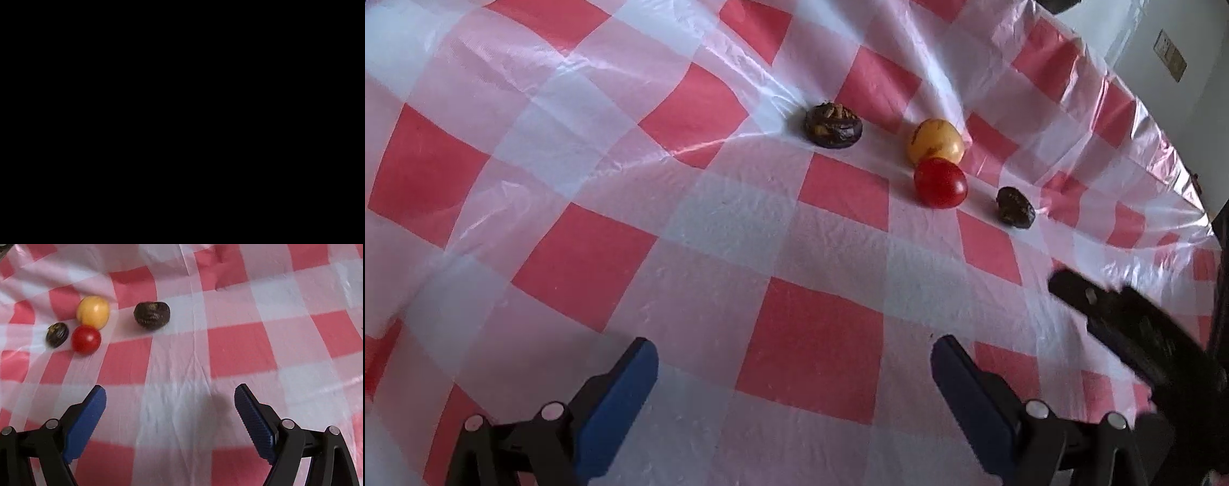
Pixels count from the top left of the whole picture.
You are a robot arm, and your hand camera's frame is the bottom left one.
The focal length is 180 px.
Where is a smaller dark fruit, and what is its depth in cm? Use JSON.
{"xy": [57, 334], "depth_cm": 22.9}
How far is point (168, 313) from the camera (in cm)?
18.3
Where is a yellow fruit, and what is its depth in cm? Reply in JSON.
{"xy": [93, 312], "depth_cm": 20.2}
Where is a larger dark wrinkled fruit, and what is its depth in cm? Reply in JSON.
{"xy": [152, 316], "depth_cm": 17.6}
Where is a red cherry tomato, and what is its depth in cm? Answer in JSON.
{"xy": [86, 339], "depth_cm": 18.5}
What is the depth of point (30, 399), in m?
0.18
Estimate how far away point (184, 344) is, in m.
0.17
